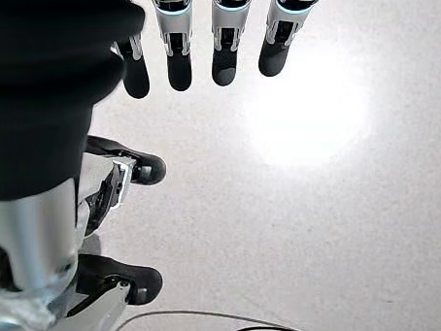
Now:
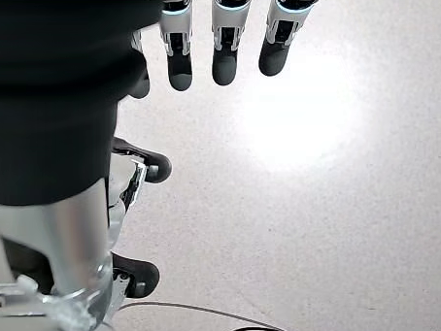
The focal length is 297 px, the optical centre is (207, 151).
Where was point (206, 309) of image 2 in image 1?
[213, 313]
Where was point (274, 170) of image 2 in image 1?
[272, 162]
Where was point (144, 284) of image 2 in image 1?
[145, 290]
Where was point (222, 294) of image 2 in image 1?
[229, 296]
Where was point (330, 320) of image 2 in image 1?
[346, 317]
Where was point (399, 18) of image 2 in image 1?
out of view
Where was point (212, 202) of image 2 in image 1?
[210, 200]
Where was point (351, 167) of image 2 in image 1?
[353, 153]
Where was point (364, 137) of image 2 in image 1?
[364, 120]
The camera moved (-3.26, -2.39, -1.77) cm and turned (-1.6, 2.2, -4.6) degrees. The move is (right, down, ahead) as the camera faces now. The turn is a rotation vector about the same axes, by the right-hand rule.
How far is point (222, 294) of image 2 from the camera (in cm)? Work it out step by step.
In image 1: (229, 296)
Lens distortion: small
With the camera's turn undone = (229, 296) rotated by (1.6, -2.2, 4.6) degrees = (206, 287)
Disparity in x = 206 − 222 = -16 px
Pixels from centre = 206 − 207 = -1 px
Depth = (focal length × move right − pixels from centre × move ahead) ÷ disparity = (297 × (-3.26) − (-1) × (-1.77)) ÷ (-16) = (-968.22 − 1.77) ÷ (-16) = -969.99 ÷ (-16) = 60.6 cm
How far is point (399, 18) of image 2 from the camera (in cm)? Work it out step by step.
In image 1: out of view, so can't triangulate
Depth by eye ≈ 59.3 cm
